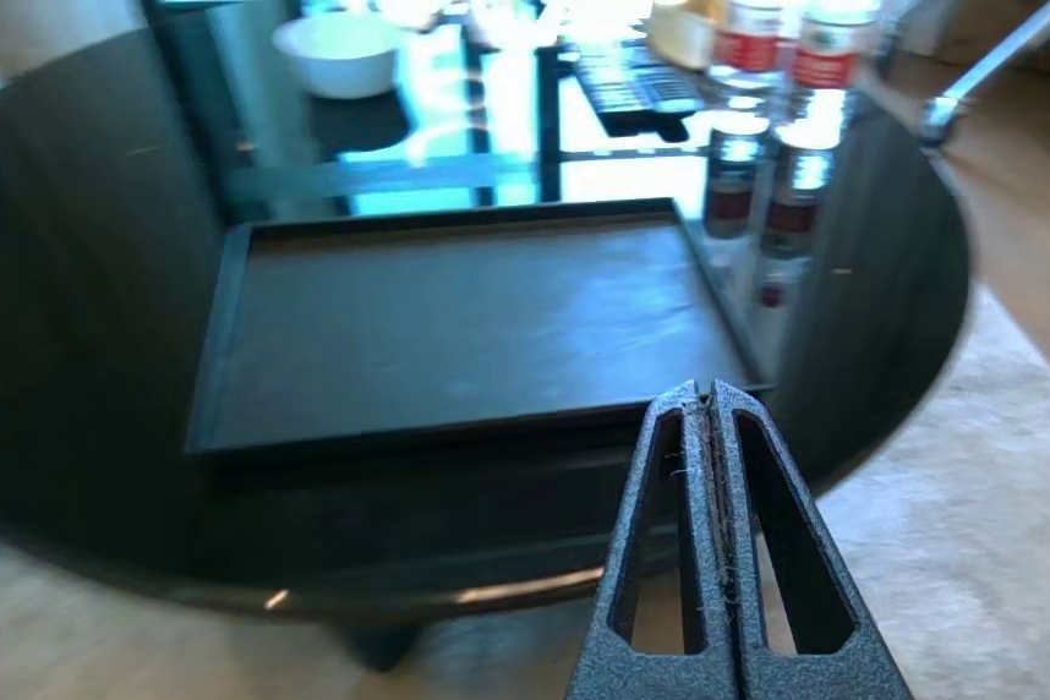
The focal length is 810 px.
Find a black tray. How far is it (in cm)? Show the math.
Pixel: (425, 328)
Opposite edges: (205, 347), (727, 310)
Size in pixels = √((727 − 205)² + (347 − 310)²) = 523 px
True size ≈ 37.6 cm
Distance from the camera = focal length × true size ÷ size in pixels = 810 × 37.6 ÷ 523 = 58.2 cm
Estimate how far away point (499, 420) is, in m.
0.52
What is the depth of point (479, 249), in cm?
64.9
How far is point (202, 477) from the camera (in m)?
0.49
